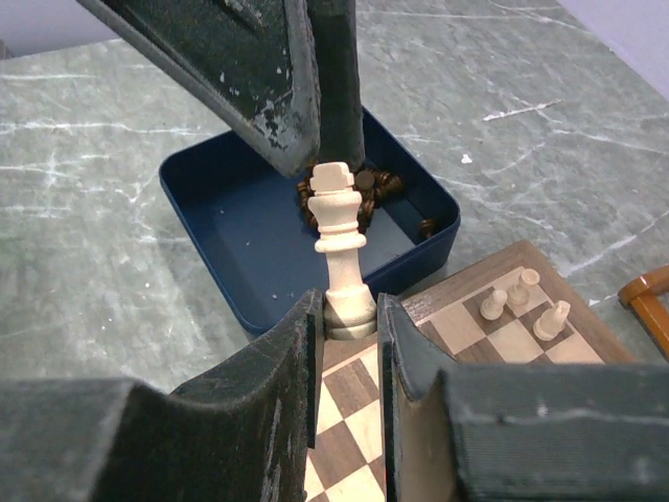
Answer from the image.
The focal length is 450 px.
Prompt: What distance is the spot at (459, 276) from the camera at?
A. 216 millimetres B. 349 millimetres
Response: B

Prompt: Could you estimate how far the spot at (62, 101) is from the camera?
A. 507 millimetres B. 331 millimetres
Response: A

Prompt: Which one is closer to the lens, the spot at (635, 194) or the spot at (12, 42), in this image?
A. the spot at (12, 42) B. the spot at (635, 194)
Response: B

Prompt: How far from the camera would you say the spot at (441, 146) is?
A. 460 millimetres B. 946 millimetres
Response: A

Prompt: Estimate the camera's range to the spot at (533, 45).
A. 552 millimetres B. 272 millimetres
Response: A

